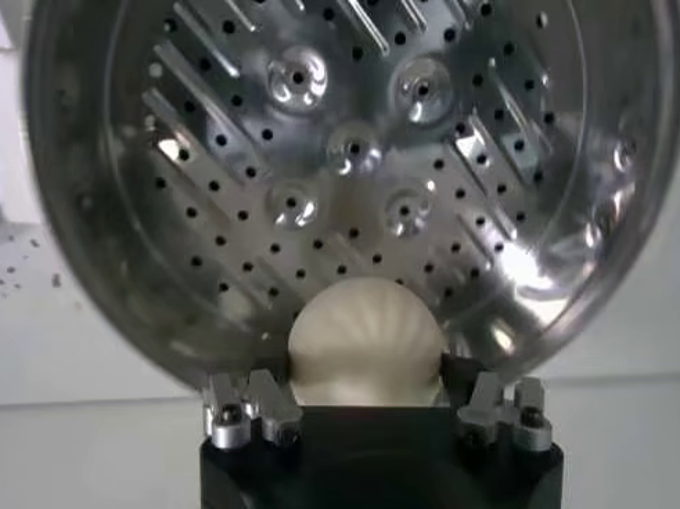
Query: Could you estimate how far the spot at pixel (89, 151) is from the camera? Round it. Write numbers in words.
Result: twenty-four centimetres
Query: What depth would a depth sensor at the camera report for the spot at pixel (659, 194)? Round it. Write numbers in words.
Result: twenty-two centimetres
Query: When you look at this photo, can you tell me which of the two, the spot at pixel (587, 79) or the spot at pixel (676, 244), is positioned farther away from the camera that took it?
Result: the spot at pixel (676, 244)
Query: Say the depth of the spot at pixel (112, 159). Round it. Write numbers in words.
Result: twenty-six centimetres
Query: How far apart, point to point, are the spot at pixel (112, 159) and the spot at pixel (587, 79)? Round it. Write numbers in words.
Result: twenty-eight centimetres
